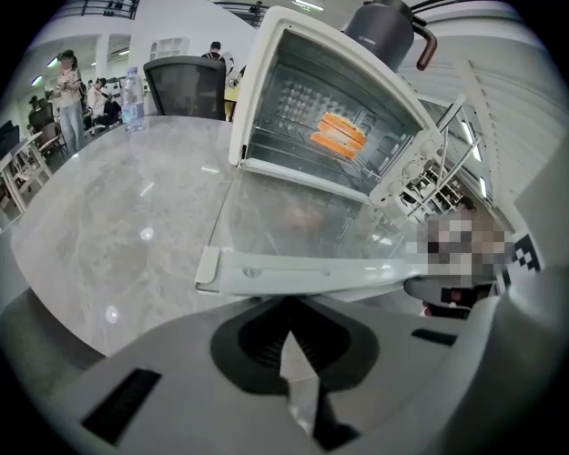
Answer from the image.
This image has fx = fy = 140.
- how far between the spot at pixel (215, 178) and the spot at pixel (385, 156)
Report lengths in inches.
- About 15.2 inches.
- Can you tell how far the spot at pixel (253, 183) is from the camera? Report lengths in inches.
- About 9.5 inches.
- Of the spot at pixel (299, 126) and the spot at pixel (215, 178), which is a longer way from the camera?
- The spot at pixel (299, 126).
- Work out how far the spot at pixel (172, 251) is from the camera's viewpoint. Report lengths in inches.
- About 4.9 inches.
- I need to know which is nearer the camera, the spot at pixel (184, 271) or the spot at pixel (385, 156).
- The spot at pixel (184, 271).
